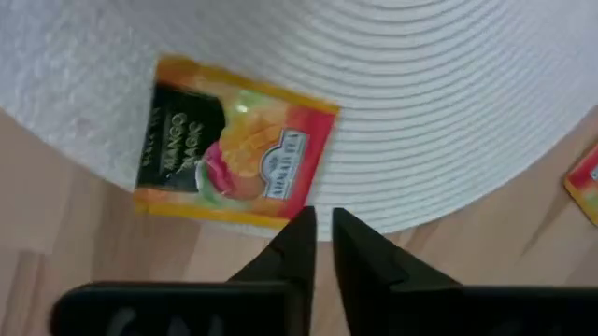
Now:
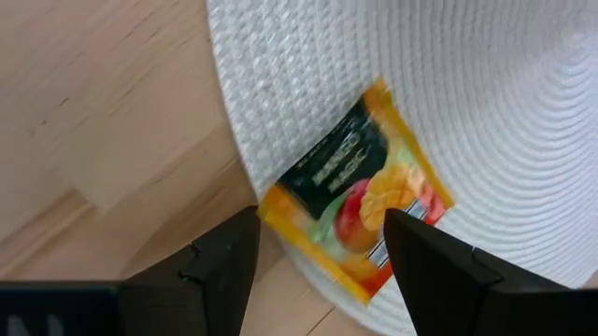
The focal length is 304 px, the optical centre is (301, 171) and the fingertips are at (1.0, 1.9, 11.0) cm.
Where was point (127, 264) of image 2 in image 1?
[89, 279]
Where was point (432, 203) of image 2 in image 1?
[310, 120]
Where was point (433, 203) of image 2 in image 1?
[311, 120]
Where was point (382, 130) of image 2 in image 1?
[206, 92]
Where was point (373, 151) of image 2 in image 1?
[206, 117]
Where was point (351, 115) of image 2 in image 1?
[161, 101]
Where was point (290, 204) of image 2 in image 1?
[164, 192]
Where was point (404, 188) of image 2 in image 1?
[263, 127]
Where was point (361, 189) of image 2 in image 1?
[215, 152]
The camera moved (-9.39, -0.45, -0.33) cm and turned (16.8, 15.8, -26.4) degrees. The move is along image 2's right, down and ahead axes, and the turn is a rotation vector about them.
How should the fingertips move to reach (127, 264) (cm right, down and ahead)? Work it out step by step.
Match in image 1: (89, 279)
Lens distortion: small
Corrected for the turn = (89, 279) rotated by (-16.8, -15.8, 26.4) degrees = (-184, 257)
Disparity in x = -184 - 127 = -311 px
Pixels from centre = -184 - 301 = -485 px
Depth = (focal length * move right - pixels from centre * move ahead) / disparity = (304 * (-9.39) - (-485) * (-0.33)) / (-311) = (-2854.56 - 160.05) / (-311) = -3014.61 / (-311) = 9.7 cm
Right of the camera = (x - centre x) * depth / focal length = (127 - 301) * 9.7 / 304 = -5.6 cm
Down from the camera = (y - centre y) * depth / focal length = (264 - 171) * 9.7 / 304 = 3.0 cm
Offset = (right, down, depth) - fingertips = (-5.6, 3.0, 9.7) - (1.0, 1.9, 11.0) = (-6.6, 1.1, -1.3) cm
If I closed now, would that point be between the fingertips? no
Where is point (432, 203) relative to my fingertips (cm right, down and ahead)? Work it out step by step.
Match in image 1: (310, 120)
Lens distortion: small
Corrected for the turn = (310, 120) rotated by (-16.8, -15.8, 26.4) degrees = (229, 197)
Disparity in x = 229 - 432 = -203 px
Pixels from centre = 229 - 301 = -72 px
Depth = (focal length * move right - pixels from centre * move ahead) / disparity = (304 * (-9.39) - (-72) * (-0.33)) / (-203) = (-2854.56 - 23.76) / (-203) = -2878.32 / (-203) = 14.2 cm
Right of the camera = (x - centre x) * depth / focal length = (432 - 301) * 14.2 / 304 = 6.1 cm
Down from the camera = (y - centre y) * depth / focal length = (203 - 171) * 14.2 / 304 = 1.5 cm
Offset = (right, down, depth) - fingertips = (6.1, 1.5, 14.2) - (1.0, 1.9, 11.0) = (5.1, -0.4, 3.2) cm
If I closed now, would that point be between the fingertips? no
